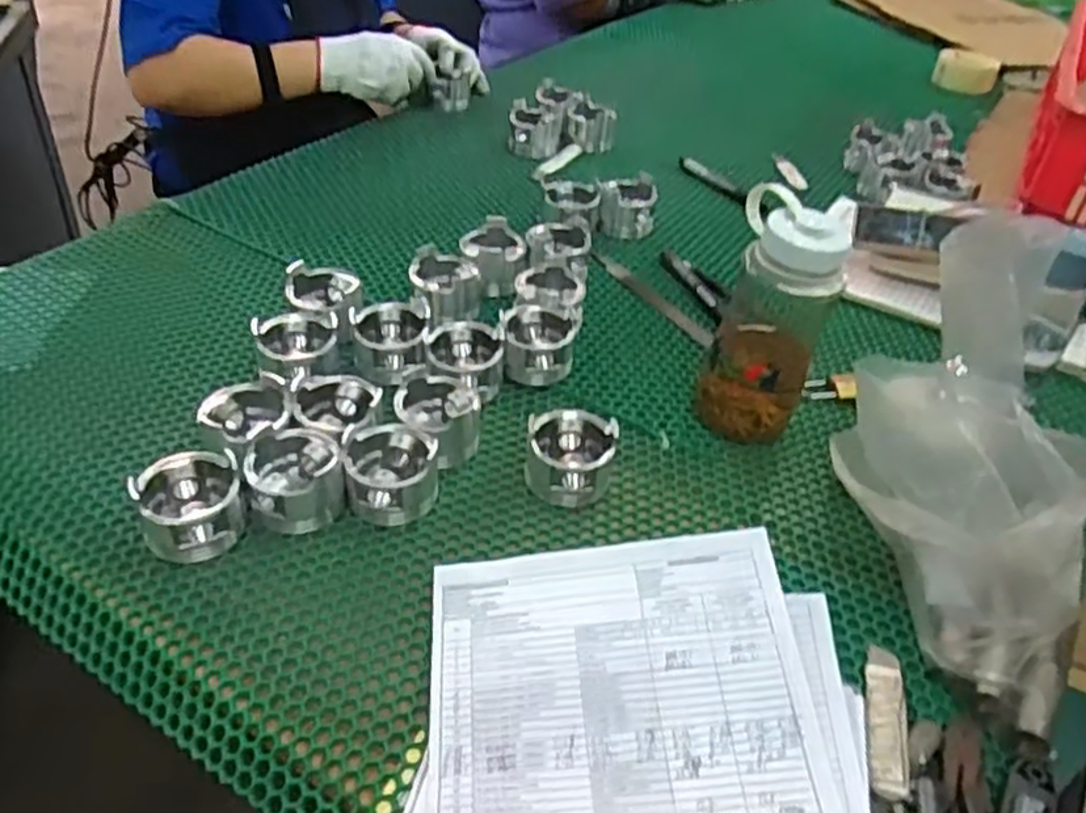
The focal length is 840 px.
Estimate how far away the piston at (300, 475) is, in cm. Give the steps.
Opposite edges: (294, 428), (293, 535)
Real size ≈ 7.5 cm
Size in the image = √((294 - 293)² + (535 - 428)²) = 107 px
Depth = focal length × real size / size in the image = 840 × 7.5 / 107 = 58.9 cm
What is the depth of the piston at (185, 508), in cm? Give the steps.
Opposite edges: (129, 497), (244, 497)
Real size ≈ 7.6 cm
Size in the image = 244 - 129 = 115 px
Depth = focal length × real size / size in the image = 840 × 7.6 / 115 = 55.5 cm
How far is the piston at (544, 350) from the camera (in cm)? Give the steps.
Opposite edges: (539, 304), (539, 387)
Real size ≈ 7.1 cm
Size in the image = 387 - 304 = 83 px
Depth = focal length × real size / size in the image = 840 × 7.1 / 83 = 71.9 cm
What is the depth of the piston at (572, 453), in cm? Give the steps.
Opposite edges: (571, 408), (571, 509)
Real size ≈ 7.4 cm
Size in the image = 509 - 408 = 101 px
Depth = focal length × real size / size in the image = 840 × 7.4 / 101 = 61.5 cm
